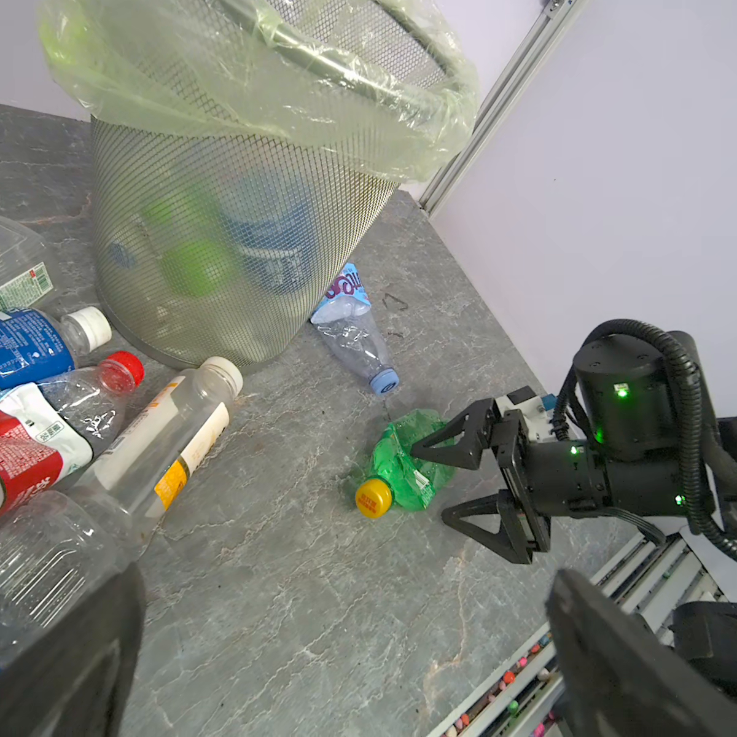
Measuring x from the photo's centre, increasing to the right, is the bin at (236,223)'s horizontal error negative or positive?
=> negative
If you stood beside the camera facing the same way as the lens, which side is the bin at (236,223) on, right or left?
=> left
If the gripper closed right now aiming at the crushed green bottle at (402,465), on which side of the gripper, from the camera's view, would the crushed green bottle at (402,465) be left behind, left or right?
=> right
